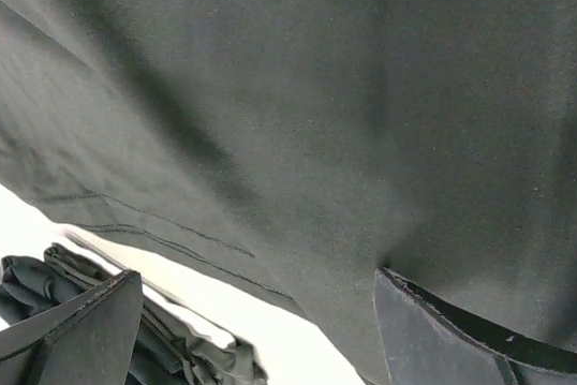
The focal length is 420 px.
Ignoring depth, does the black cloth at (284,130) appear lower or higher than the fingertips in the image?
higher
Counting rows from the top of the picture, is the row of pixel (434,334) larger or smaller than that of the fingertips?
larger
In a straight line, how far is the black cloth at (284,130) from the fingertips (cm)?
5.3 centimetres
